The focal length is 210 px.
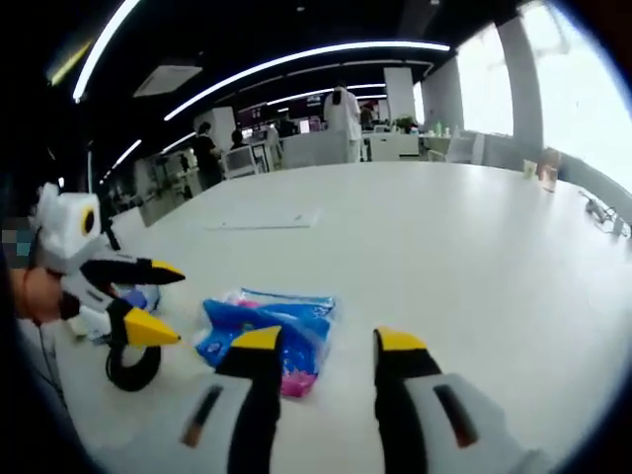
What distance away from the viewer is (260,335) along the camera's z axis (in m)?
0.099

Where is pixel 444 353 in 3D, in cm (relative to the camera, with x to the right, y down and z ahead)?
(10.6, 10.0, 14.1)

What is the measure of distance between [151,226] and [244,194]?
1.452 feet

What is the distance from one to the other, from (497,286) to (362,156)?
9.413 ft

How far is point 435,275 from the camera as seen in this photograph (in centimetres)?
22.7

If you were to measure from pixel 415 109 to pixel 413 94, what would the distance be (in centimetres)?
42.2

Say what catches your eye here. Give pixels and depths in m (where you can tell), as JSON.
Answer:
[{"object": "black ring", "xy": [132, 369]}, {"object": "tissue pack", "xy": [272, 320], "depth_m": 0.173}]

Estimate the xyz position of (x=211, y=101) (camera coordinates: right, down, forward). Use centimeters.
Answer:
(-312.6, -384.3, 414.0)

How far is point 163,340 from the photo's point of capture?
0.367ft

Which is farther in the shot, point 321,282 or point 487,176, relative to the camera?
point 487,176

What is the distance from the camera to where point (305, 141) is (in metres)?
1.198

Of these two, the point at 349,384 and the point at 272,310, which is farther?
the point at 272,310

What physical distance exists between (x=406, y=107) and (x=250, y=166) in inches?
167.39

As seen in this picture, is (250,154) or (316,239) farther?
(250,154)

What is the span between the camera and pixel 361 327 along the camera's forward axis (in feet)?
0.611

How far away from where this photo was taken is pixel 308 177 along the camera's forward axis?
0.743 meters

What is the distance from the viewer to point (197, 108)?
13.536ft

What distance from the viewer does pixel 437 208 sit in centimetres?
37.9
